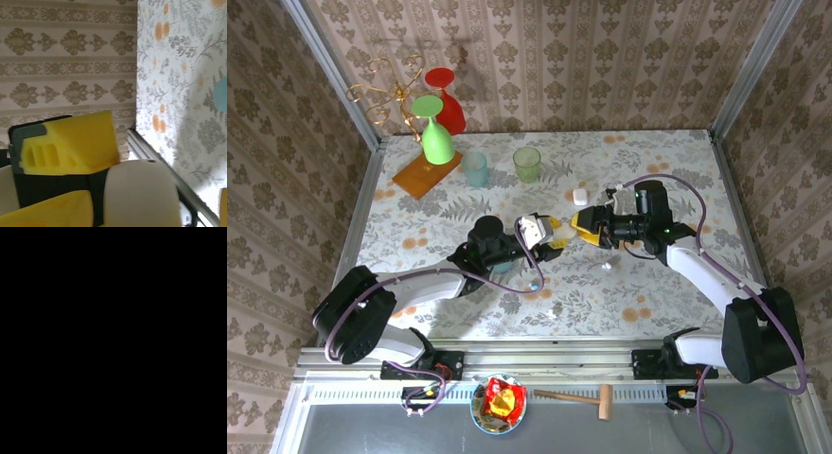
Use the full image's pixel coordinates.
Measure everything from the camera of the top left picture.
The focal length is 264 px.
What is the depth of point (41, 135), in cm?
12.9
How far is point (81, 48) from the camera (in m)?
0.731
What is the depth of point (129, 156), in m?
0.848
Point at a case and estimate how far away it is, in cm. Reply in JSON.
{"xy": [140, 210], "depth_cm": 8.6}
